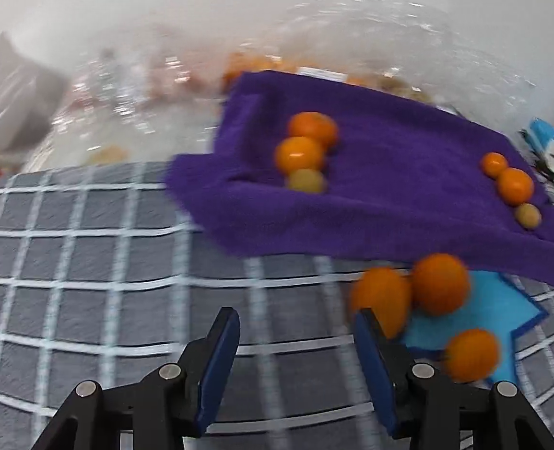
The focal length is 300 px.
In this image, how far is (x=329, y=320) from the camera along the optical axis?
153 mm

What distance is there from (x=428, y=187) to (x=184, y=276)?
0.212 metres

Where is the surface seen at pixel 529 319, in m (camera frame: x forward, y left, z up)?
(0.157, -0.195, -0.071)

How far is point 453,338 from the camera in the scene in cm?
13.5

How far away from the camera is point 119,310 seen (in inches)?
5.56

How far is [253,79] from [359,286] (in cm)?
20.3

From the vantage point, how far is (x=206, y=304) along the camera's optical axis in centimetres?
15.0

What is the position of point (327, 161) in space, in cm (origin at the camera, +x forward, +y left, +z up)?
(24.1, -4.2, 5.3)

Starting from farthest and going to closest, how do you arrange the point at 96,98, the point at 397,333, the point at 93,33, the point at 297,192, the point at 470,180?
the point at 93,33 → the point at 470,180 → the point at 96,98 → the point at 297,192 → the point at 397,333

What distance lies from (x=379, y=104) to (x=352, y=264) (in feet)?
0.704

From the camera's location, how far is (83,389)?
6.0 centimetres

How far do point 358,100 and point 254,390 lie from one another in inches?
11.75

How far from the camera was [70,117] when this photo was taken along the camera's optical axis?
0.673 ft

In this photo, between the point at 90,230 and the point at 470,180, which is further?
the point at 470,180

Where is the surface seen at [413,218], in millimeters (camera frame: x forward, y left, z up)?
(160, -80, 4)

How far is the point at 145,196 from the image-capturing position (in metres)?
0.194

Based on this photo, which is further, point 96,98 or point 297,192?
point 96,98

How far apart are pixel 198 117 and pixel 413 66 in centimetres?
30.5

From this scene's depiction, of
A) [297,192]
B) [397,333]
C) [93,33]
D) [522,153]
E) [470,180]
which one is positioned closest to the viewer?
[397,333]

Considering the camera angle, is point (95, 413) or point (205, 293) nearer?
point (95, 413)

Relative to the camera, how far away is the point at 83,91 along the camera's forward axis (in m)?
0.212

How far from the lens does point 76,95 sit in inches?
8.20

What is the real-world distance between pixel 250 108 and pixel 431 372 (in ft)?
0.728
